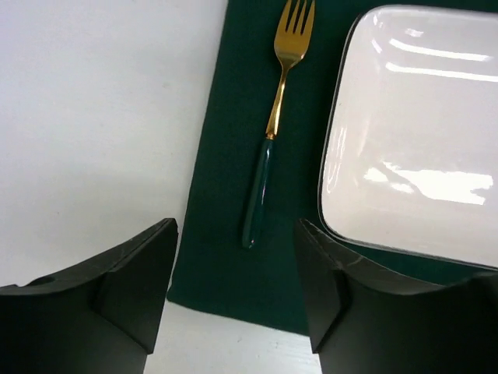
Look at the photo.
Could you estimate how far the fork near x=291, y=43 is from the fingertips of the gripper? A rough figure will do.

148 mm

left or right for the placemat near x=222, y=278

Left

please estimate depth for the placemat near x=222, y=278
A rough figure will do.

231 mm

